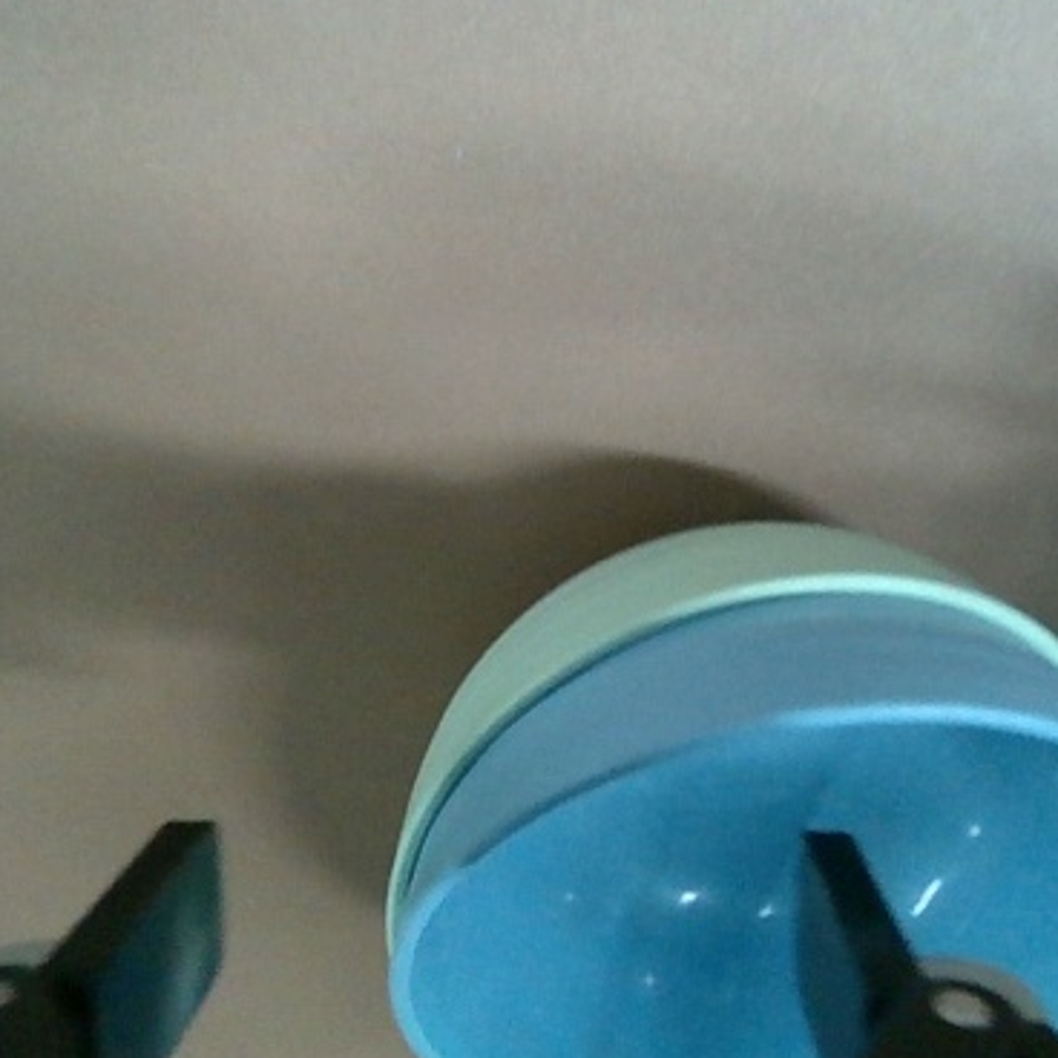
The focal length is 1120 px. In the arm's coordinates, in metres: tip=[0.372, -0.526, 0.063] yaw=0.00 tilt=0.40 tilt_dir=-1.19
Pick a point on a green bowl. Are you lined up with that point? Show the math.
Green bowl: pixel (599, 642)
Spot straight below the gripper: (472, 643)
Error right in the picture ≈ 0.016 m
Error up in the picture ≈ 0.035 m
Picture right, in the arm's axes = (cos(yaw), sin(yaw)) = (cos(0.00), sin(0.00)) = (1.000, 0.000)
Picture up, in the arm's axes = (-sin(yaw), cos(yaw)) = (0.000, 1.000)
Move = error right * picture right + error up * picture up = 0.016 * (1.000, 0.000) + 0.035 * (0.000, 1.000) = (0.016, 0.035) m
Goal = tip + move = (0.372, -0.526) + (0.016, 0.035) = (0.388, -0.491) m
Length of the move = sqrt(0.016^2 + 0.035^2) = 0.038 m
Lined up (within 0.02 m)? 0.038 >= 0.02, so no
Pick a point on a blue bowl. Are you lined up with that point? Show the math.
Blue bowl: pixel (628, 958)
Spot straight below the gripper: (472, 643)
Error right in the picture ≈ 0.025 m
Error up in the picture ≈ -0.055 m
Picture right, in the arm's axes = (cos(yaw), sin(yaw)) = (cos(0.00), sin(0.00)) = (1.000, 0.000)
Picture up, in the arm's axes = (-sin(yaw), cos(yaw)) = (0.000, 1.000)
Move = error right * picture right + error up * picture up = 0.025 * (1.000, 0.000) + (-0.055) * (0.000, 1.000) = (0.025, -0.055) m
Goal = tip + move = (0.372, -0.526) + (0.025, -0.055) = (0.397, -0.581) m
Length of the move = sqrt(0.025^2 + (-0.055)^2) = 0.060 m
Lined up (within 0.02 m)? 0.060 >= 0.02, so no
